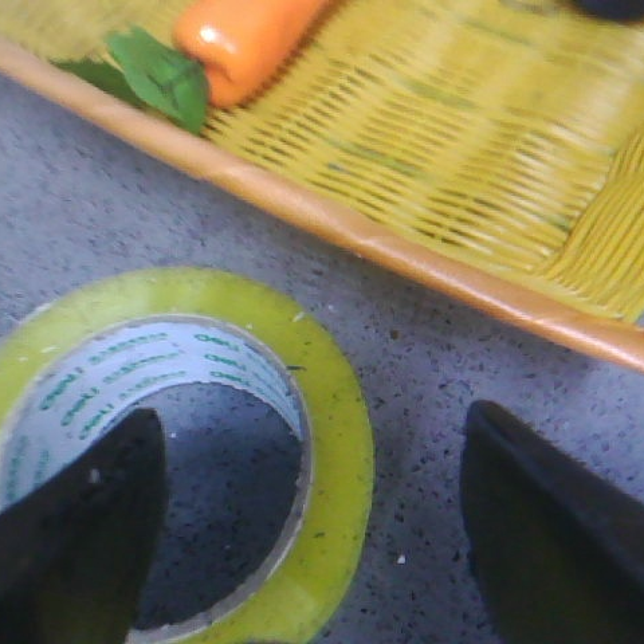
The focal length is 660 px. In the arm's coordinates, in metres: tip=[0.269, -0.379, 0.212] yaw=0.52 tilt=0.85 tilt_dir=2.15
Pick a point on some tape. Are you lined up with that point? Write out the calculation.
Tape: at (138, 334)
Going straight down, the gripper lands at: (310, 522)
Error right in the picture ≈ -0.048 m
Error up in the picture ≈ 0.049 m
Picture right, in the arm's axes = (cos(yaw), sin(yaw)) = (cos(0.52), sin(0.52)) = (0.868, 0.497)
Picture up, in the arm's axes = (-sin(yaw), cos(yaw)) = (-0.497, 0.868)
Move = error right × picture right + error up × picture up = -0.048 × (0.868, 0.497) + 0.049 × (-0.497, 0.868) = (-0.066, 0.019) m
Target = tip + move = (0.269, -0.379) + (-0.066, 0.019) = (0.203, -0.360) m
Length of the move = √((-0.066)² + 0.019²) = 0.069 m
Lined up (within 0.02 m)? 0.069 ≥ 0.02, so no
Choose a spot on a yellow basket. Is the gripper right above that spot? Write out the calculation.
Yellow basket: at (526, 154)
Going straight down, the gripper lands at: (310, 522)
Error right in the picture ≈ 0.079 m
Error up in the picture ≈ 0.142 m
Picture right, in the arm's axes = (cos(yaw), sin(yaw)) = (cos(0.52), sin(0.52)) = (0.868, 0.497)
Picture up, in the arm's axes = (-sin(yaw), cos(yaw)) = (-0.497, 0.868)
Move = error right × picture right + error up × picture up = 0.079 × (0.868, 0.497) + 0.142 × (-0.497, 0.868) = (-0.002, 0.163) m
Target = tip + move = (0.269, -0.379) + (-0.002, 0.163) = (0.267, -0.216) m
Length of the move = √((-0.002)² + 0.163²) = 0.163 m
Lined up (within 0.02 m)? 0.163 ≥ 0.02, so no
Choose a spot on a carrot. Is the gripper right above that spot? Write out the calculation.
Carrot: at (243, 39)
Going straight down, the gripper lands at: (310, 522)
Error right in the picture ≈ -0.028 m
Error up in the picture ≈ 0.170 m
Picture right, in the arm's axes = (cos(yaw), sin(yaw)) = (cos(0.52), sin(0.52)) = (0.868, 0.497)
Picture up, in the arm's axes = (-sin(yaw), cos(yaw)) = (-0.497, 0.868)
Move = error right × picture right + error up × picture up = -0.028 × (0.868, 0.497) + 0.170 × (-0.497, 0.868) = (-0.109, 0.134) m
Target = tip + move = (0.269, -0.379) + (-0.109, 0.134) = (0.160, -0.245) m
Length of the move = √((-0.109)² + 0.134²) = 0.173 m
Lined up (within 0.02 m)? 0.173 ≥ 0.02, so no
